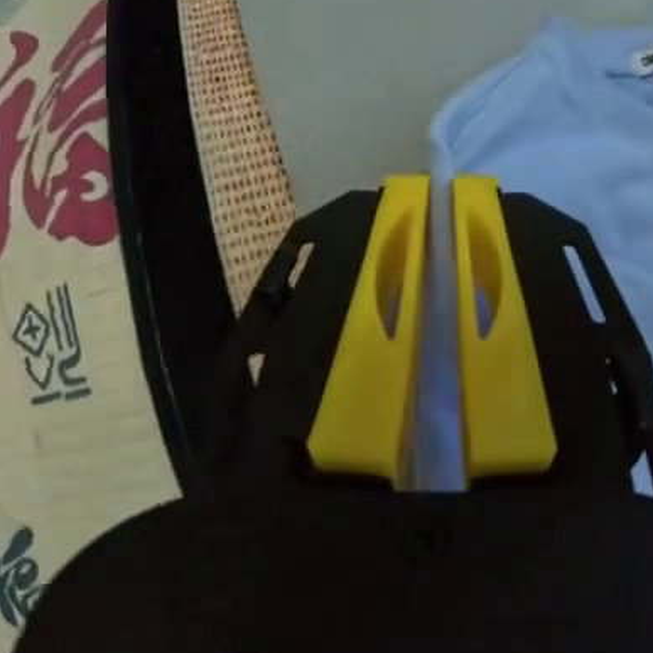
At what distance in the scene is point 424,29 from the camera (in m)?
0.324

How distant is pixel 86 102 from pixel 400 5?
275mm

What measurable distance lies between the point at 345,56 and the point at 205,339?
23.2 centimetres

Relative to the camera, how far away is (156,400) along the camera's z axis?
0.299 metres

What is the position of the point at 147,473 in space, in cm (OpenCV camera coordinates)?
(-11.3, 9.6, 29.7)

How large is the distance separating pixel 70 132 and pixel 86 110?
2.2 cm

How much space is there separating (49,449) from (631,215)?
44.1 cm

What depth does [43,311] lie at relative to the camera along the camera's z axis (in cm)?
31.7

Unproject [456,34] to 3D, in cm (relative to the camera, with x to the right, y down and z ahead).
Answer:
(10.1, -23.3, 32.2)

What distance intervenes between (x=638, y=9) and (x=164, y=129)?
0.450 meters

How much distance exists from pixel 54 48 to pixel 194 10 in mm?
137

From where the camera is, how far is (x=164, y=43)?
1.102 ft

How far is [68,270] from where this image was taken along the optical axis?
0.316 m

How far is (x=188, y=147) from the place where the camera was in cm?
32.2

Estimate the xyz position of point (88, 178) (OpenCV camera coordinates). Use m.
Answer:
(-0.179, -0.095, 0.322)

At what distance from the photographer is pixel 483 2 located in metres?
0.325

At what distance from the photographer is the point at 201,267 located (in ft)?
1.012

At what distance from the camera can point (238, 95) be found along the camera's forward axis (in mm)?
327
